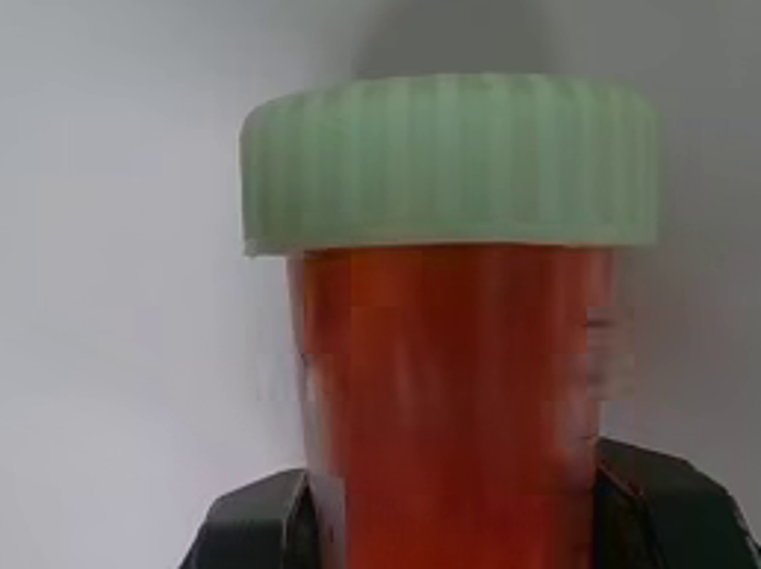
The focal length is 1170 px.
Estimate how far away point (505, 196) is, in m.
0.080
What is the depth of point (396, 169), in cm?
8.0
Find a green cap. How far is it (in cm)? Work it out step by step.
Location: (420, 160)
Opposite edges: (246, 165), (659, 158)
Span in pixels = sqrt((659 - 246)^2 + (165 - 158)^2) = 413 px
True span: about 3.0 cm
Distance from the camera = focal length * true span / span in pixels = 1170 * 3.0 / 413 = 8.5 cm
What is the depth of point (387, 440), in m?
0.086
